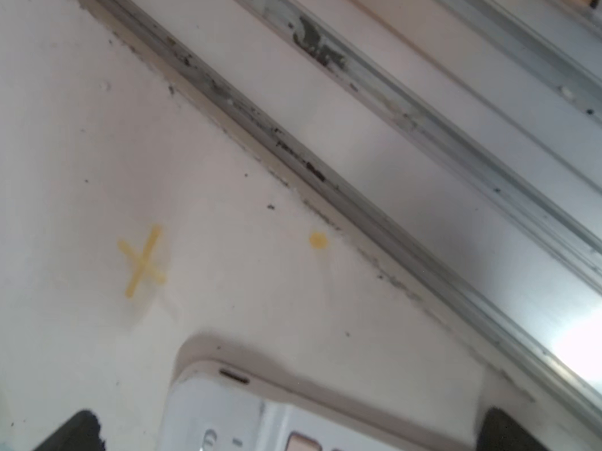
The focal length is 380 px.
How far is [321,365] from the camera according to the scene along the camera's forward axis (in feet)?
0.359

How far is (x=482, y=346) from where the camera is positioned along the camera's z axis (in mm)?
104

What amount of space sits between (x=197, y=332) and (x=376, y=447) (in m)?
0.059

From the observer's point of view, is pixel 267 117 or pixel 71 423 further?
pixel 267 117

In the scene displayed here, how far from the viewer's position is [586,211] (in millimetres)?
102

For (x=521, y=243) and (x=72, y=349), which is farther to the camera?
(x=72, y=349)

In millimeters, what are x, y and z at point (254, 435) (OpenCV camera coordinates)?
(-14, 58, 116)

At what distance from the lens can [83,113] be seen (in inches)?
4.58

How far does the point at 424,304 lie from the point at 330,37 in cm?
7.4

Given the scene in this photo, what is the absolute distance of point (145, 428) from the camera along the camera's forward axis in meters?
0.126

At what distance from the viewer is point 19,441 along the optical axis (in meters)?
0.139

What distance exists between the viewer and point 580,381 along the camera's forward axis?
0.339 feet

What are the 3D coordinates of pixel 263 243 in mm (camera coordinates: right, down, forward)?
(-11, 5, 109)

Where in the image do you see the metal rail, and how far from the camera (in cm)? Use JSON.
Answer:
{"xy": [461, 147], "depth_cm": 10.6}

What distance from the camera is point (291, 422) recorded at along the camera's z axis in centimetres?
11.3

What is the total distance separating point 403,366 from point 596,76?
8.5cm
